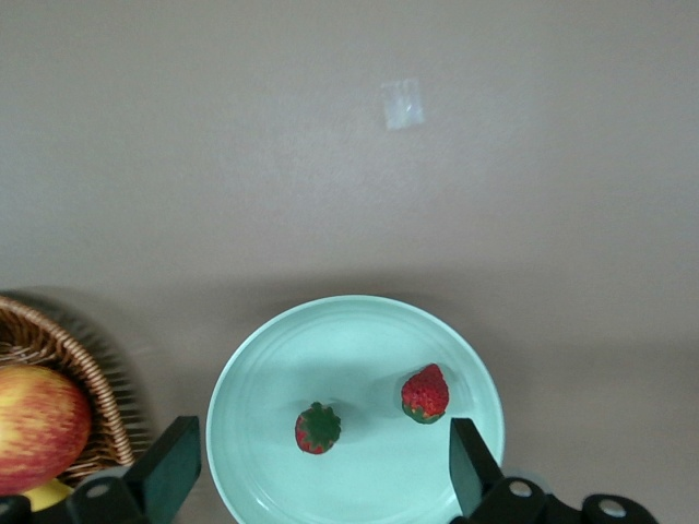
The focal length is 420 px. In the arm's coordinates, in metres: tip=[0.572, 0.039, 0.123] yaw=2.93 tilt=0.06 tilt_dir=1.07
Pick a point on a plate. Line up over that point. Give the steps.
Plate: at (345, 352)
Going straight down, the gripper lands at: (341, 331)
Offset right in the picture: about 0.003 m
Offset up in the picture: about -0.016 m
Picture right, in the arm's axes = (cos(yaw), sin(yaw)) = (cos(2.93), sin(2.93)) = (-0.978, 0.210)
Picture up, in the arm's axes = (-sin(yaw), cos(yaw)) = (-0.210, -0.978)
Move = offset right * picture right + offset up * picture up = 0.003 * (-0.978, 0.210) + (-0.016) * (-0.210, -0.978) = (0.000, 0.016) m
Goal = tip + move = (0.572, 0.039) + (0.000, 0.016) = (0.572, 0.055) m
Length of the move = sqrt(0.000^2 + 0.016^2) = 0.016 m
Lined up already (within 0.02 m)? 0.016 < 0.02, so yes
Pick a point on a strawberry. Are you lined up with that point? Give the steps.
Strawberry: at (426, 392)
Going straight down, the gripper lands at: (341, 331)
Offset right in the picture: about 0.056 m
Offset up in the picture: about -0.036 m
Picture right, in the arm's axes = (cos(yaw), sin(yaw)) = (cos(2.93), sin(2.93)) = (-0.978, 0.210)
Picture up, in the arm's axes = (-sin(yaw), cos(yaw)) = (-0.210, -0.978)
Move = offset right * picture right + offset up * picture up = 0.056 * (-0.978, 0.210) + (-0.036) * (-0.210, -0.978) = (-0.047, 0.047) m
Goal = tip + move = (0.572, 0.039) + (-0.047, 0.047) = (0.525, 0.086) m
Length of the move = sqrt((-0.047)^2 + 0.047^2) = 0.066 m
Lined up (within 0.02 m)? 0.066 >= 0.02, so no
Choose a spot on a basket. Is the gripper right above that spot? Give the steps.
Basket: at (33, 338)
Going straight down, the gripper lands at: (341, 331)
Offset right in the picture: about -0.204 m
Offset up in the picture: about 0.001 m
Picture right, in the arm's axes = (cos(yaw), sin(yaw)) = (cos(2.93), sin(2.93)) = (-0.978, 0.210)
Picture up, in the arm's axes = (-sin(yaw), cos(yaw)) = (-0.210, -0.978)
Move = offset right * picture right + offset up * picture up = -0.204 * (-0.978, 0.210) + 0.001 * (-0.210, -0.978) = (0.199, -0.044) m
Goal = tip + move = (0.572, 0.039) + (0.199, -0.044) = (0.771, -0.005) m
Length of the move = sqrt(0.199^2 + (-0.044)^2) = 0.204 m
Lined up (within 0.02 m)? 0.204 >= 0.02, so no
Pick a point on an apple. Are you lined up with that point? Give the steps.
Apple: at (45, 409)
Going straight down, the gripper lands at: (341, 331)
Offset right in the picture: about -0.170 m
Offset up in the picture: about -0.029 m
Picture right, in the arm's axes = (cos(yaw), sin(yaw)) = (cos(2.93), sin(2.93)) = (-0.978, 0.210)
Picture up, in the arm's axes = (-sin(yaw), cos(yaw)) = (-0.210, -0.978)
Move = offset right * picture right + offset up * picture up = -0.170 * (-0.978, 0.210) + (-0.029) * (-0.210, -0.978) = (0.172, -0.007) m
Goal = tip + move = (0.572, 0.039) + (0.172, -0.007) = (0.744, 0.032) m
Length of the move = sqrt(0.172^2 + (-0.007)^2) = 0.172 m
Lined up (within 0.02 m)? 0.172 >= 0.02, so no
